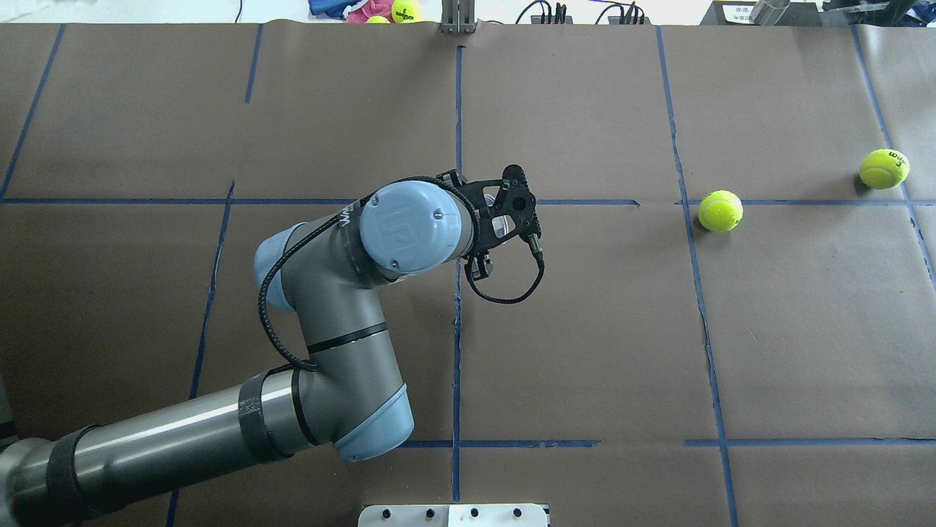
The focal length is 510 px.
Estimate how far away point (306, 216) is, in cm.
88.7
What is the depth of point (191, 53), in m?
1.013
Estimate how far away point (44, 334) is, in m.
0.806
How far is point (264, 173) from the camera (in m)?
0.911
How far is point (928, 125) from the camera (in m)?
0.963
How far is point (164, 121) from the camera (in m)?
0.944
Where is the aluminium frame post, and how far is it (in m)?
(458, 16), 0.991 m
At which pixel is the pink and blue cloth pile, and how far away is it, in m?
(348, 11), 1.157 m
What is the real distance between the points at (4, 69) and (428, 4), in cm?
85.7
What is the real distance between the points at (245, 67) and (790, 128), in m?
1.044
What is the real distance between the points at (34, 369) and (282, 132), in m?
0.542
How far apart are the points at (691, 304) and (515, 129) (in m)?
0.435
